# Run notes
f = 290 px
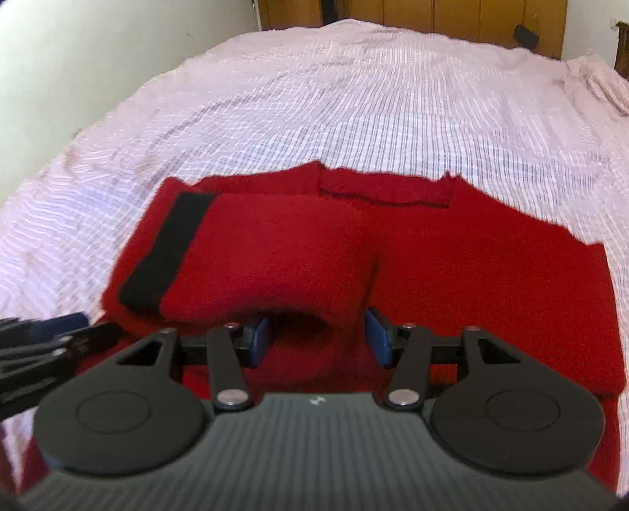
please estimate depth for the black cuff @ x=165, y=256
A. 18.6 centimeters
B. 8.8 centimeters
A
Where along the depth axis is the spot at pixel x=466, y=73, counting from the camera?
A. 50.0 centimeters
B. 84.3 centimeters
A
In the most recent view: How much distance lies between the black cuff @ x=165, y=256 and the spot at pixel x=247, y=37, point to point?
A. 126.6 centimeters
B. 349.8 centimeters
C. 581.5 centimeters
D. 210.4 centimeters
A
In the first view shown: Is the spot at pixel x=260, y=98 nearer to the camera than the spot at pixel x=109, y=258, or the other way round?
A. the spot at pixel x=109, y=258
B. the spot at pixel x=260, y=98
A
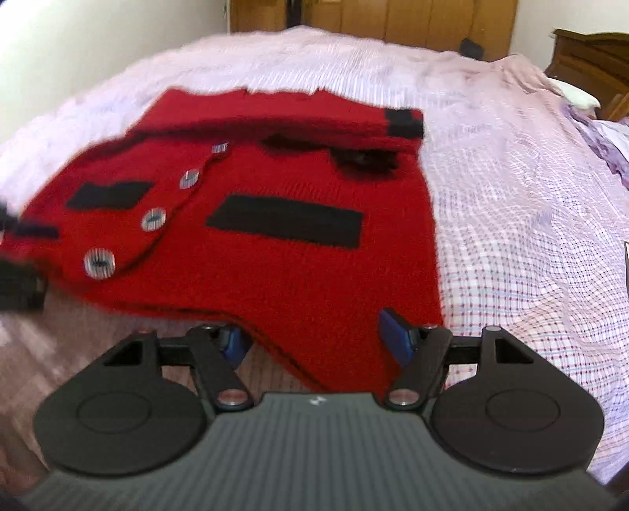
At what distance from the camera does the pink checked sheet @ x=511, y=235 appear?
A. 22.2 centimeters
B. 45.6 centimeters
A
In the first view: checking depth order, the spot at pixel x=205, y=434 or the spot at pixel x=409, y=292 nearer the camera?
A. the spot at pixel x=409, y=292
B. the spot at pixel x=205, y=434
B
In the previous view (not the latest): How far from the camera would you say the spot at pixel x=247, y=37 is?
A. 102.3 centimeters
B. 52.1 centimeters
A
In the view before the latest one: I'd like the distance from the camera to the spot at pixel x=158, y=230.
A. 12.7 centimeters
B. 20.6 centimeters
B
